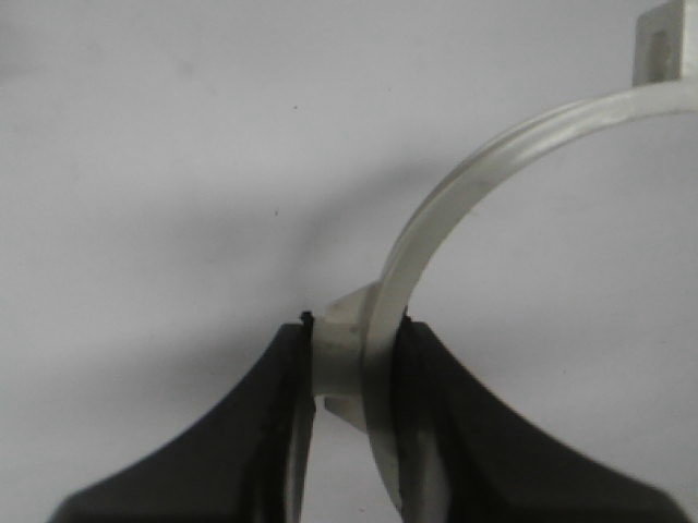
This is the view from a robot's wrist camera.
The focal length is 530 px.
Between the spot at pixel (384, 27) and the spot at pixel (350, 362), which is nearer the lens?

spot at pixel (350, 362)

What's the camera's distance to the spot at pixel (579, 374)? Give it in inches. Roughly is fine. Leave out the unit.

10

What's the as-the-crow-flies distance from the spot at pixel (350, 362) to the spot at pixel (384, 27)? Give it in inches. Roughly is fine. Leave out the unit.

7

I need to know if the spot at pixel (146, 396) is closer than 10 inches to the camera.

Yes.

